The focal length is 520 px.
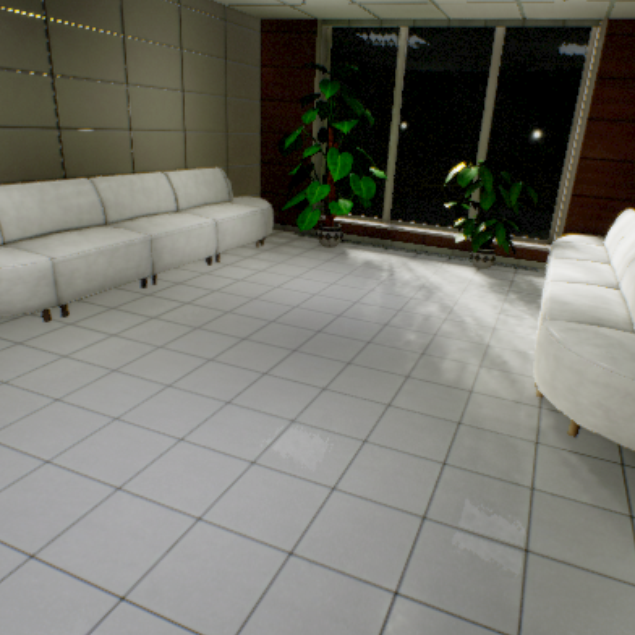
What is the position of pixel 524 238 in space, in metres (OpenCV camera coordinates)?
(3.16, -1.19, 7.74)

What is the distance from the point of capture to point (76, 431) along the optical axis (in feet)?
10.6

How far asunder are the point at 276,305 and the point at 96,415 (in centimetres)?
247

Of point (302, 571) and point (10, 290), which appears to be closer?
point (302, 571)

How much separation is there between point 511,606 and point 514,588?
0.33ft

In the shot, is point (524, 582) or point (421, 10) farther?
point (421, 10)

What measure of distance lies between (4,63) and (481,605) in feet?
18.5

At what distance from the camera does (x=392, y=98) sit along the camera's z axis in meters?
7.96

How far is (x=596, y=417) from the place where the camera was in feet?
10.2

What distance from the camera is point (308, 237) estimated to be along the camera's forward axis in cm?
876

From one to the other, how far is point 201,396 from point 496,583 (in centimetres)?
224

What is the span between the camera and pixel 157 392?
3.70 metres

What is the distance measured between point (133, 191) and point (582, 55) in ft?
19.9

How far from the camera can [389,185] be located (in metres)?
8.33

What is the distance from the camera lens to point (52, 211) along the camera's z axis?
208 inches

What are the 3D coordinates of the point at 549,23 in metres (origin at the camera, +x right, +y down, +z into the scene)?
(3.06, -3.85, 6.67)

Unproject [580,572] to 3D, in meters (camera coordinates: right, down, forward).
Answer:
(1.21, 1.17, 2.30)

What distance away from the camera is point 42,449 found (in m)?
3.04

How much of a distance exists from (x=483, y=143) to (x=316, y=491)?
6.42 meters

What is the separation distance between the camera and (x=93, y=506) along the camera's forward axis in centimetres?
262

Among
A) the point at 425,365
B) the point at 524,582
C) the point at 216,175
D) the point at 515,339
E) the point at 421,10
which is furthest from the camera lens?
the point at 216,175

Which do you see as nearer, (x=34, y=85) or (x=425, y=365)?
(x=425, y=365)

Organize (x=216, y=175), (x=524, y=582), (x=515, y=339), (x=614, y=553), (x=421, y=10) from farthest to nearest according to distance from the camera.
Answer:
(x=216, y=175), (x=421, y=10), (x=515, y=339), (x=614, y=553), (x=524, y=582)
